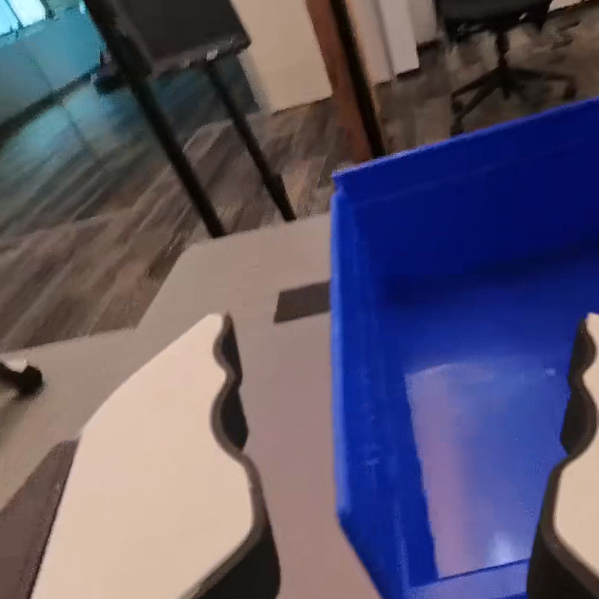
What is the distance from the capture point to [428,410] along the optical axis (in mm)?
307

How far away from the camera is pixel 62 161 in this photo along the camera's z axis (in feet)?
16.10

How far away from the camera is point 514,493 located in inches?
9.47

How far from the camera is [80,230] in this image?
3.38 m

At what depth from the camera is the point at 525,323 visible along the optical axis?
0.34m
